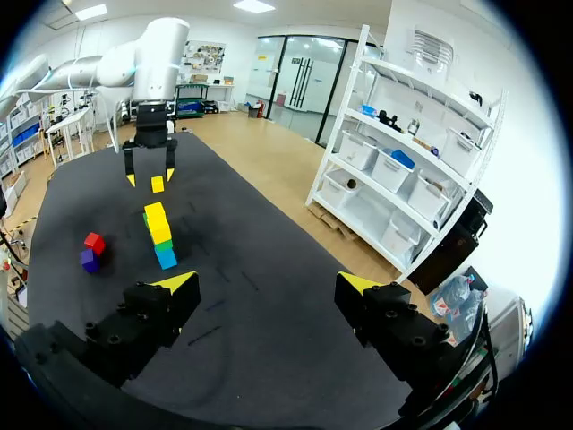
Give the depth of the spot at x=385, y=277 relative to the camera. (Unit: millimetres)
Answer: 1287 mm.
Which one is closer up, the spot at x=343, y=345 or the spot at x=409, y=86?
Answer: The spot at x=343, y=345.
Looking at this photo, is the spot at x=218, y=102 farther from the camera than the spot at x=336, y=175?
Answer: Yes.
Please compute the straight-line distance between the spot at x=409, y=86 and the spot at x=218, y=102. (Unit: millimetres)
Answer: 3765 mm.
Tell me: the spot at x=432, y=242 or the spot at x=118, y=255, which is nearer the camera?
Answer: The spot at x=118, y=255.
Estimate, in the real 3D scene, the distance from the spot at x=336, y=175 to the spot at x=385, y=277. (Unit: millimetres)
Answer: 982 mm.
